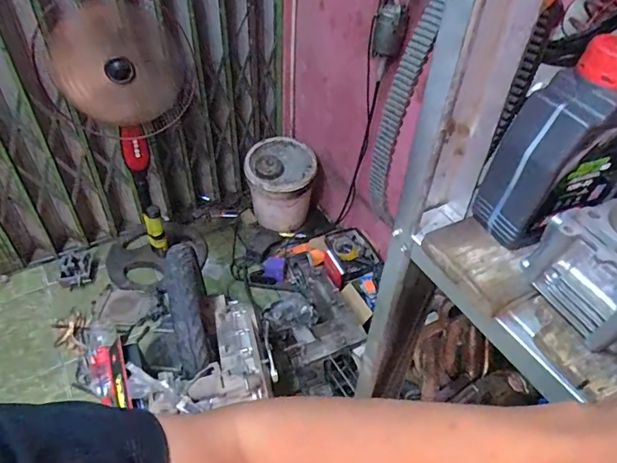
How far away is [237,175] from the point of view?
2061 mm

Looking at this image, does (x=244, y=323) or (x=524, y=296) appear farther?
(x=244, y=323)

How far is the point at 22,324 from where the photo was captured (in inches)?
62.58

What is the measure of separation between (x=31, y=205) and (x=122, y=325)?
655 mm

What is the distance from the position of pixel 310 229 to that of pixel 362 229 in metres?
0.328

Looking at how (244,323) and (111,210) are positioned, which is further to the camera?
(111,210)

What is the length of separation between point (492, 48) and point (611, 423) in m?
0.315

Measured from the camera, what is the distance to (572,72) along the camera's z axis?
14.30 inches

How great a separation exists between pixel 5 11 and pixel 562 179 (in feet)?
5.428

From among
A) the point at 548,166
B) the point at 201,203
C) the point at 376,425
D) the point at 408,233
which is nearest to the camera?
the point at 376,425

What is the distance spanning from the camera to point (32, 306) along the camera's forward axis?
162.7 centimetres

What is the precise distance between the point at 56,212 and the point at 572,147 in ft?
6.258

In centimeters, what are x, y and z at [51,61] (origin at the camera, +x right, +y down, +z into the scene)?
(-78.9, -52.2, 134.0)

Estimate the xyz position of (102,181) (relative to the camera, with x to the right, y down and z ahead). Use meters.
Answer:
(-0.872, -0.209, 1.852)

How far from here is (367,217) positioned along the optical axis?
5.795 feet

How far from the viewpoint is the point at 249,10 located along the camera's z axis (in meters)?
1.485

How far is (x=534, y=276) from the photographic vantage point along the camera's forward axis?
1.325 feet

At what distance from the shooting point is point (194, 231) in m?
1.927

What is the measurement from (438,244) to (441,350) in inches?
20.59

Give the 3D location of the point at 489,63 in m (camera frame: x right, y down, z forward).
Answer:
(0.166, -0.154, 0.406)

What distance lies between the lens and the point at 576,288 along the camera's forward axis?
0.379 meters

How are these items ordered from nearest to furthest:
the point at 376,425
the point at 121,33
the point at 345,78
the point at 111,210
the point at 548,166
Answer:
the point at 376,425
the point at 548,166
the point at 121,33
the point at 345,78
the point at 111,210

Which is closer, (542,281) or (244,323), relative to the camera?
(542,281)
